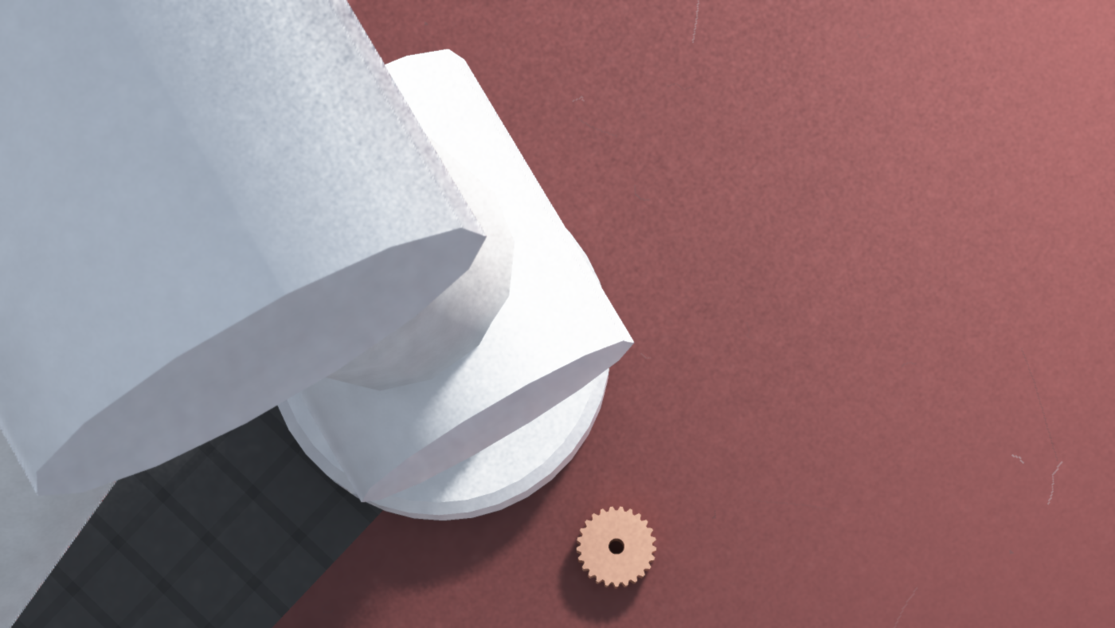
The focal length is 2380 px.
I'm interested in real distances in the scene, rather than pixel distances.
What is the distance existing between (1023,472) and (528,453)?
7.11 inches

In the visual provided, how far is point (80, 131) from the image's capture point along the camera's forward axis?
386mm

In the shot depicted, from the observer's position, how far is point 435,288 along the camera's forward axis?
448 mm

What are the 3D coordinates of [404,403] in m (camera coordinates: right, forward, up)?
(-0.042, 0.655, -0.025)

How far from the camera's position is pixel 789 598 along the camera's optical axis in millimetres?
849

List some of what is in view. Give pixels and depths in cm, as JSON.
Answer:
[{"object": "gear", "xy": [622, 533], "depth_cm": 83.7}]

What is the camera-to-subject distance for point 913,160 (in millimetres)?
873

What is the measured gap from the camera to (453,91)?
26.86 inches

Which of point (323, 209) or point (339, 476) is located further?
point (339, 476)

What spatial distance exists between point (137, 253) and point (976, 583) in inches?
20.66

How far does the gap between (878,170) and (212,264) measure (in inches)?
20.53

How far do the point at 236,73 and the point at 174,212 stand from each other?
26 millimetres

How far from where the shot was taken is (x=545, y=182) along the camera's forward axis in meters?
0.873

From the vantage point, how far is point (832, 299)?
86.5 cm

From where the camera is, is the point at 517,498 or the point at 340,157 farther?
the point at 517,498

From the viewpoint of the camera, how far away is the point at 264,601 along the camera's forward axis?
2.786 feet

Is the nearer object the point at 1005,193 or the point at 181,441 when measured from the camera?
the point at 181,441

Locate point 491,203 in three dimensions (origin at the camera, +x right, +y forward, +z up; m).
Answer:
(-0.018, 0.649, 0.030)
